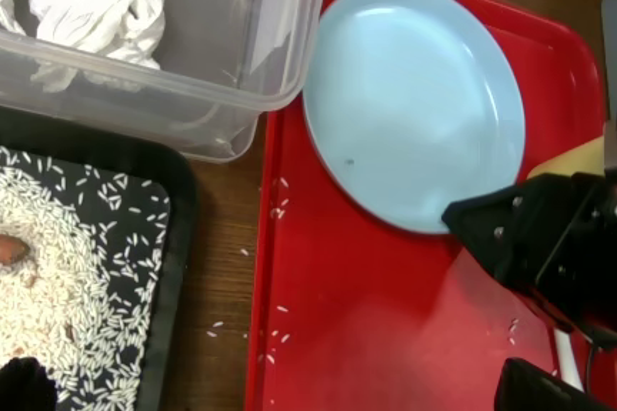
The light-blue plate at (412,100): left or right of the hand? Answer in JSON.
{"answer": "right"}
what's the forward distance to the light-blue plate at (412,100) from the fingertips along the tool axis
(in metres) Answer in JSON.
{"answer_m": 0.277}
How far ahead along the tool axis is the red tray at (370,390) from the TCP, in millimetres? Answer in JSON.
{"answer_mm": 151}
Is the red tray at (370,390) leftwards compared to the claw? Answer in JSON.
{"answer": false}
